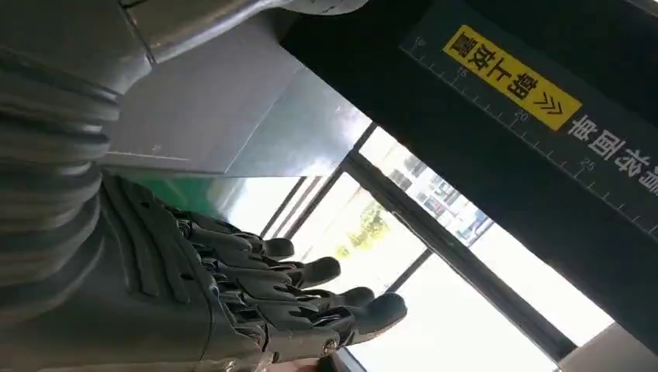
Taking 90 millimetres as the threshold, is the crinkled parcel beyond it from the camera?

Can't see any crinkled parcel

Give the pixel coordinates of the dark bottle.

Dark bottle not found

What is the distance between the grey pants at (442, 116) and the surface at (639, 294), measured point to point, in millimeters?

Not in view

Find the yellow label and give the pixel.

(510, 78)

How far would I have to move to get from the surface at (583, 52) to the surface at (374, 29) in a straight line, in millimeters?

Roughly 118 millimetres

